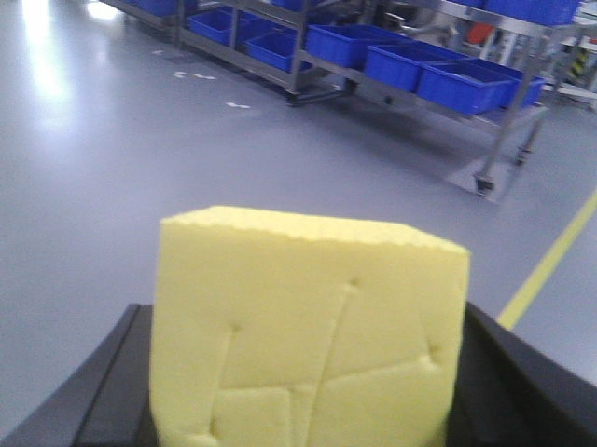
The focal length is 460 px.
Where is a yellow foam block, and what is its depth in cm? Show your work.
Position in the image: (310, 289)
Edge pixels: (153, 322), (460, 349)
Size in pixels = √((460 − 153)² + (349 − 322)²) = 308 px
True size ≈ 5.8 cm
Depth = focal length × true size / size in pixels = 460 × 5.8 / 308 = 8.7 cm
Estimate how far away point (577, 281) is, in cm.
178.6
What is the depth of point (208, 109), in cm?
284.6
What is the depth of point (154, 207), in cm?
187.2
